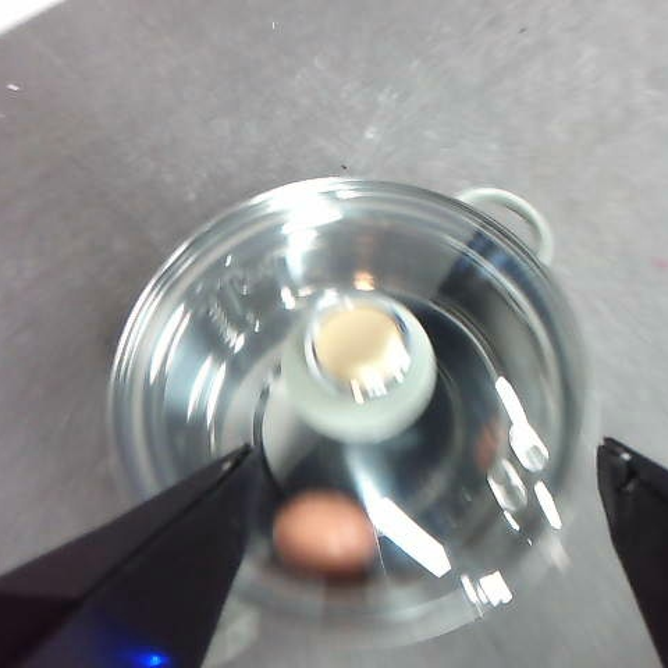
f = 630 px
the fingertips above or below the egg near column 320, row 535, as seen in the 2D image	above
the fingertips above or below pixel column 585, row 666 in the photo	above
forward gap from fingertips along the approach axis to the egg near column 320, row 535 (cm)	16.2
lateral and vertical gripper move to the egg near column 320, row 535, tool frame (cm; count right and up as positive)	[-5.7, -14.5]
